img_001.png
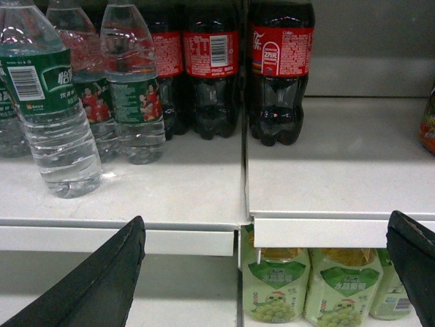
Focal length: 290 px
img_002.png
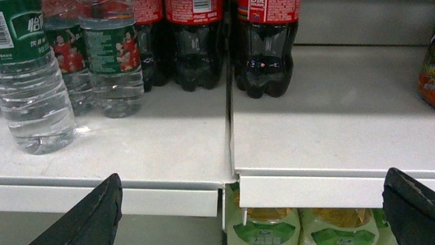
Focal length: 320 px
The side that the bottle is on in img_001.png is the left.
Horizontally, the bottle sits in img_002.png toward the left.
